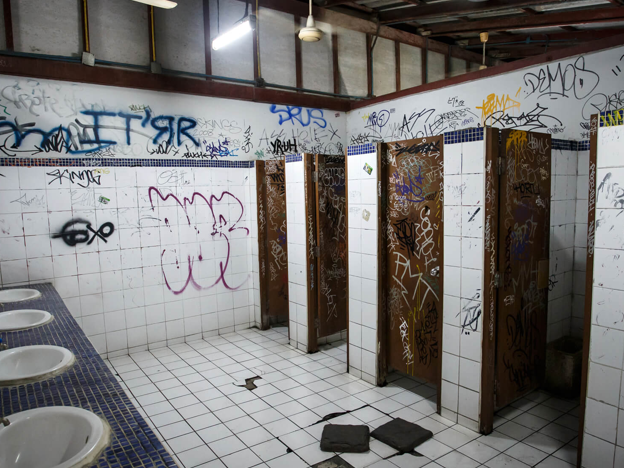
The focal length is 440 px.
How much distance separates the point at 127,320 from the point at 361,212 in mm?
3102

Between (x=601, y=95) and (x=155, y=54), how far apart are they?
4830 millimetres

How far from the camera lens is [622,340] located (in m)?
2.64

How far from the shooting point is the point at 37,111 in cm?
451

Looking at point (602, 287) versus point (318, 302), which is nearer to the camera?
point (602, 287)

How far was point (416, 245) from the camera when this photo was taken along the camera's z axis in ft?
12.6

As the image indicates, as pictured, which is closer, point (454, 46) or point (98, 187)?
point (98, 187)

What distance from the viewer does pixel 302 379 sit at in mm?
4465

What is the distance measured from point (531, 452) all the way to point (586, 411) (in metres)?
0.59

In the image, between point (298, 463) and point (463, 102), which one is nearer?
point (298, 463)

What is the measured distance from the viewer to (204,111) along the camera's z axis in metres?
5.62

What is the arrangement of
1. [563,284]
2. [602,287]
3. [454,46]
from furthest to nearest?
[454,46] > [563,284] > [602,287]

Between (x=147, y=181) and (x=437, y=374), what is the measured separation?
150 inches

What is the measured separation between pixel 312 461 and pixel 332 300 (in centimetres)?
237

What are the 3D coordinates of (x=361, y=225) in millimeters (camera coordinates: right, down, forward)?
(476, -76, 4266)

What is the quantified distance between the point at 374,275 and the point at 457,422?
142cm

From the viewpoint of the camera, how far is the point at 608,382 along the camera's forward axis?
271 cm

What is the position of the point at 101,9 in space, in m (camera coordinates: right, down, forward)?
(-2.34, -2.49, 4.85)

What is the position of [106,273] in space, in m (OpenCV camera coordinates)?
(-2.37, 0.46, 4.99)

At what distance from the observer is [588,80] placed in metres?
4.40

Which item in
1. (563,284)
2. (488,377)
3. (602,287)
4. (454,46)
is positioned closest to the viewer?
(602,287)

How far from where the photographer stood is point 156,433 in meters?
3.53

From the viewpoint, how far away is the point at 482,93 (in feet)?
17.4
